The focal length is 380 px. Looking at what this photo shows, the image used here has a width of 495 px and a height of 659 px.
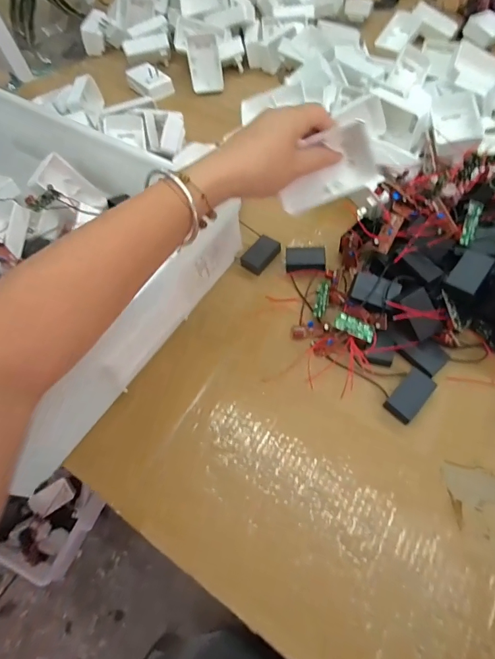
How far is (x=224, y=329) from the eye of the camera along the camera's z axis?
1.404 ft

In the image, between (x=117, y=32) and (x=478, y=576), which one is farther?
(x=117, y=32)

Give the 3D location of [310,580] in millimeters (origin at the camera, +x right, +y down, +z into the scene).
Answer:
(52, 199, 332)

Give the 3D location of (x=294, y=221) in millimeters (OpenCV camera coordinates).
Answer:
(65, -151, 508)

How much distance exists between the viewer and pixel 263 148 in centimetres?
27.3

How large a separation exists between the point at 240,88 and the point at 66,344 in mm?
705

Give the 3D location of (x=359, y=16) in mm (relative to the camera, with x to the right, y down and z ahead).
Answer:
(244, -682, 745)

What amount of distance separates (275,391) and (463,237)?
9.91 inches

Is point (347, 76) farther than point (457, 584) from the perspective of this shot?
Yes

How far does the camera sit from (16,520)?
1.07 m

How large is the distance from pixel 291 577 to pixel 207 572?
68 mm

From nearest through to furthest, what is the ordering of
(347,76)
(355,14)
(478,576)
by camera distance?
(478,576), (347,76), (355,14)

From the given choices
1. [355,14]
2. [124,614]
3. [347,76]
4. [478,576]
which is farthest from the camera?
[124,614]

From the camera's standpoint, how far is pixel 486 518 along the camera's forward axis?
334 millimetres

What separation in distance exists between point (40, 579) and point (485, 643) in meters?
0.95

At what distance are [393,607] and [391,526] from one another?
0.173 feet

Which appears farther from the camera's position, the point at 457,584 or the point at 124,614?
the point at 124,614

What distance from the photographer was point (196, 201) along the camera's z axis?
0.27 meters

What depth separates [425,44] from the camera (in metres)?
0.61

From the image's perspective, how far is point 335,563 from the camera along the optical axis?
1.095 ft

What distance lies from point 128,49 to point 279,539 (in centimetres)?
83.9

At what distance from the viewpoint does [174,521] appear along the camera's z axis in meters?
0.36

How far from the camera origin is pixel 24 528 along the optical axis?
3.552 feet
